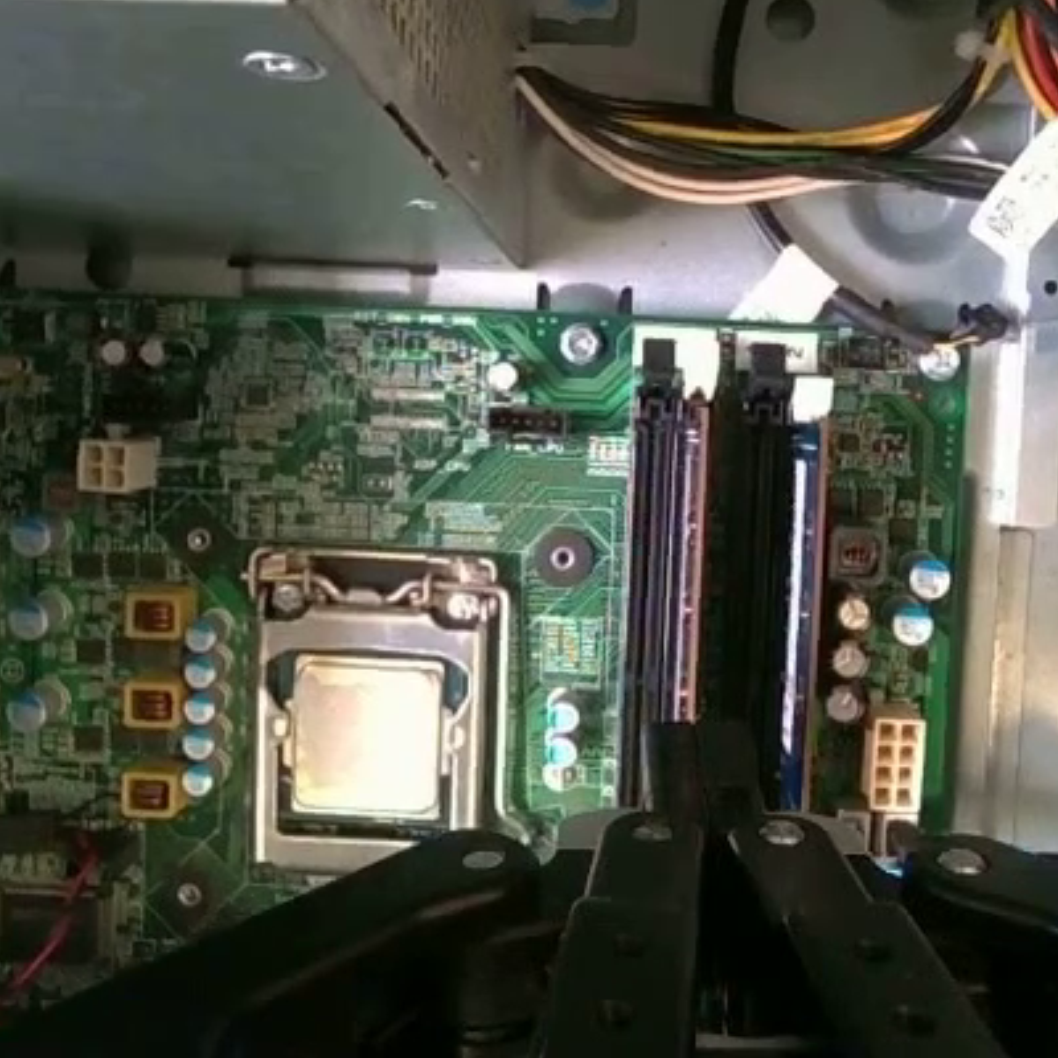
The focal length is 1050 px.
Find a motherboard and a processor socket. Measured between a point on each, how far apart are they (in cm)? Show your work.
Motherboard: pixel (215, 601), depth ≈ 21.4 cm
Processor socket: pixel (379, 704), depth ≈ 21.1 cm
Difference across the image ≈ 4.0 cm
Depth difference = 21.4 - 21.1 = 0.3 cm
Straight-line distance = √(difference across the image² + depth difference²) = √(4.0² + 0.3²) = 4.0 cm
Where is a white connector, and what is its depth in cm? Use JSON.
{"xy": [115, 466], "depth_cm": 20.3}
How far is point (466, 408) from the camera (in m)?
0.213
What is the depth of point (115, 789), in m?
0.217
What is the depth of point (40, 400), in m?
0.214
